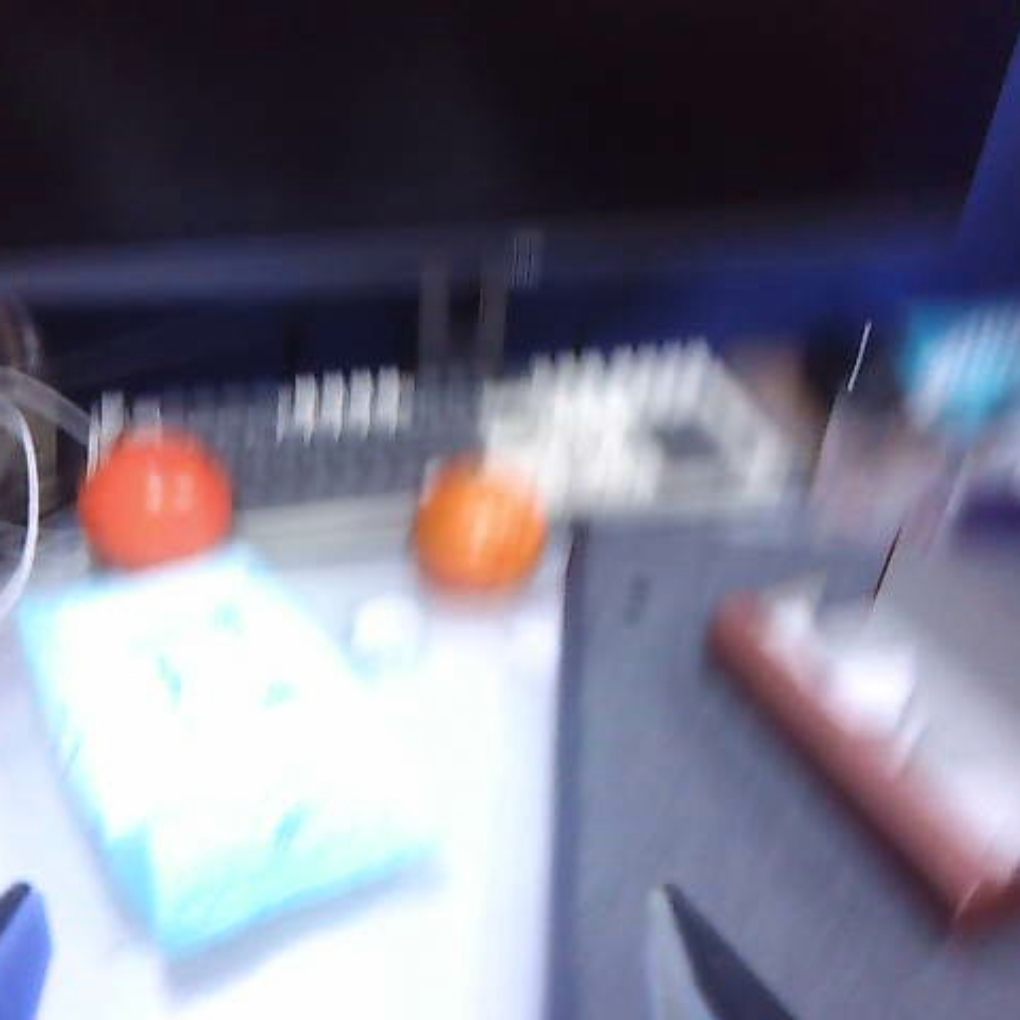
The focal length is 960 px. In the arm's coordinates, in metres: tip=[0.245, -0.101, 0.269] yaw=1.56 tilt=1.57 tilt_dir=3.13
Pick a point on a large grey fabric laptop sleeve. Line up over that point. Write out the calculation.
Large grey fabric laptop sleeve: at (695, 789)
Going straight down, the gripper lands: below the picture
Offset right in the picture ~ 0.109 m
Offset up in the picture ~ 0.232 m
Picture right, in the arm's axes = (cos(yaw), sin(yaw)) = (cos(1.56), sin(1.56)) = (0.011, 1.000)
Picture up, in the arm's axes = (-sin(yaw), cos(yaw)) = (-1.000, 0.011)
Move = offset right * picture right + offset up * picture up = 0.109 * (0.011, 1.000) + 0.232 * (-1.000, 0.011) = (-0.231, 0.112) m
New position = tip + move = (0.245, -0.101) + (-0.231, 0.112) = (0.014, 0.011) m
Distance to move = sqrt((-0.231)**2 + 0.112**2) = 0.257 m
Lined up to begin with (within 0.02 m)? 0.257 >= 0.02, so no
